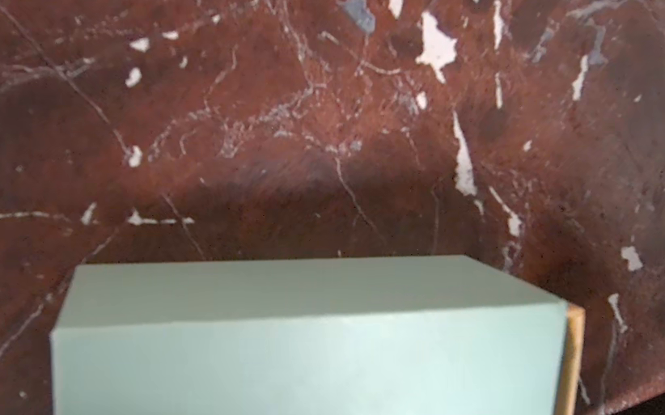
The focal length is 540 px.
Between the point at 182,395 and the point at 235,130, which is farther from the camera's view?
the point at 235,130

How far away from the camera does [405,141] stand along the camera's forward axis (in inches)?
5.09

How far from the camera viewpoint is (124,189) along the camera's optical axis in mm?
109

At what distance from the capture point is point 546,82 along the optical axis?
14.0cm

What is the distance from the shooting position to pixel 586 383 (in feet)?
0.526

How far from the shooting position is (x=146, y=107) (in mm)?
108

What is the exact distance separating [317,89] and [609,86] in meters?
0.079

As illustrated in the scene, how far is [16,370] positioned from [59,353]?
0.042 meters

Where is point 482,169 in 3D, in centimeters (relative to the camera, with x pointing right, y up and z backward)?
(3.6, 0.8, -13.8)

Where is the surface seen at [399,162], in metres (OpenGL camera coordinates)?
(0.015, 0.010, -0.130)

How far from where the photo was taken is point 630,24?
0.147 m

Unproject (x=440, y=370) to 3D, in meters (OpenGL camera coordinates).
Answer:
(0.019, -0.028, -0.099)

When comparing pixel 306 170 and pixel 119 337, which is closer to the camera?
pixel 119 337

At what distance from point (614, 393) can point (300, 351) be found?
119mm

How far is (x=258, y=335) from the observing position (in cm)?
8.6

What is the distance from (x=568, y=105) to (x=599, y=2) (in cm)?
2.4

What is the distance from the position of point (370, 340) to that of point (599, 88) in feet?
0.311

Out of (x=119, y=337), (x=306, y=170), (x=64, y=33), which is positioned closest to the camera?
(x=119, y=337)

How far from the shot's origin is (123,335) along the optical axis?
0.079 meters

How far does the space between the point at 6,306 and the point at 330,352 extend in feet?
0.220

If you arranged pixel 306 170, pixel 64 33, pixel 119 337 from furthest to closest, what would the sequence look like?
1. pixel 306 170
2. pixel 64 33
3. pixel 119 337

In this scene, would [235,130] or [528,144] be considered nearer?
[235,130]

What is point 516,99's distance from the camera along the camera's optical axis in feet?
0.453
